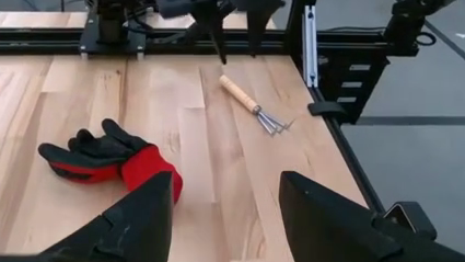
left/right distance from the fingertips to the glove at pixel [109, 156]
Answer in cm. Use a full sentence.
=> With respect to the gripper tips, the lateral displacement of the glove at pixel [109, 156] is 12 centimeters to the left.
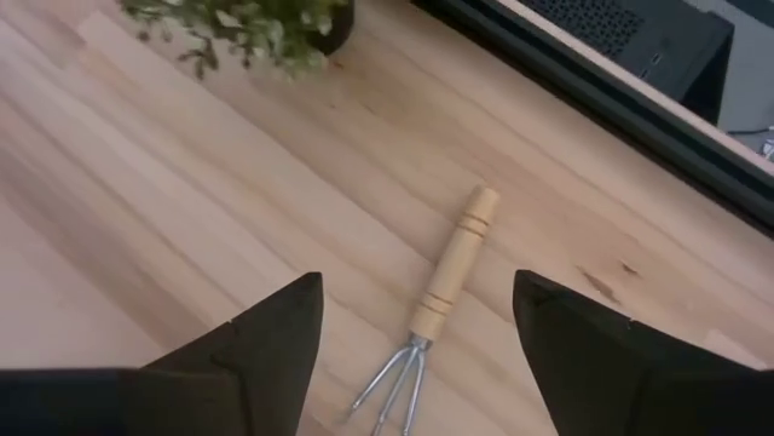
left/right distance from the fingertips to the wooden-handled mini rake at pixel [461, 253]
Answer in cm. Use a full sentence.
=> With respect to the gripper tips, the lateral displacement of the wooden-handled mini rake at pixel [461, 253] is 4 centimeters to the right.
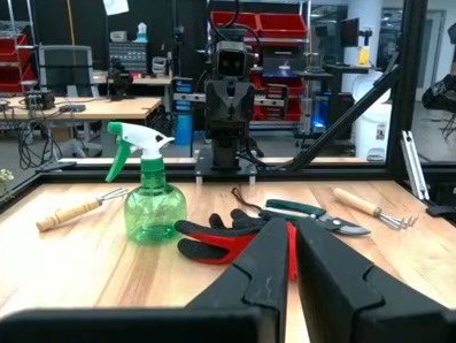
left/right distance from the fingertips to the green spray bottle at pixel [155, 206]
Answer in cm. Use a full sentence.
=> With respect to the gripper tips, the lateral displacement of the green spray bottle at pixel [155, 206] is 15 centimeters to the left.
